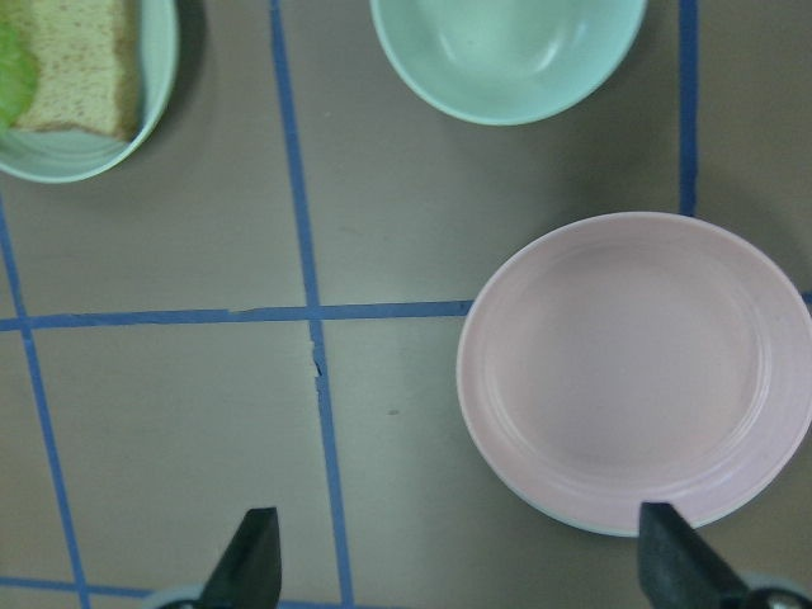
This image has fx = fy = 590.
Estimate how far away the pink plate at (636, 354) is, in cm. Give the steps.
Physical size ≈ 20.3 cm
Opposite edges: (634, 212), (634, 534)
Size in pixels = 534 - 212 = 322 px
Depth = focal length * physical size / size in pixels = 590 * 20.3 / 322 = 37.2 cm
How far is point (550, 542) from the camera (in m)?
0.42
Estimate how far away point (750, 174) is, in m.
0.34
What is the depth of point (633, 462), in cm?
38.6
